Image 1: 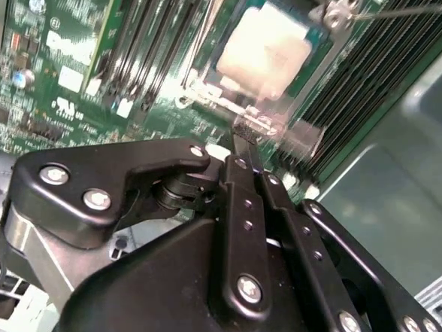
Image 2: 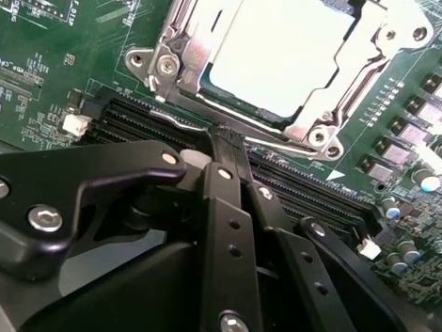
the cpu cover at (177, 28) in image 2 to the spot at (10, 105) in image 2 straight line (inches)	3
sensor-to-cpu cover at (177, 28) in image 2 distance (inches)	5
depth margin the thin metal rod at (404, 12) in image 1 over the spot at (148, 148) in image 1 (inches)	2
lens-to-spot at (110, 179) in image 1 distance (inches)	3
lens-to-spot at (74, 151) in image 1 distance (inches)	3
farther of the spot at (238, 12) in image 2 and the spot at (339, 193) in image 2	spot at (339, 193) in image 2
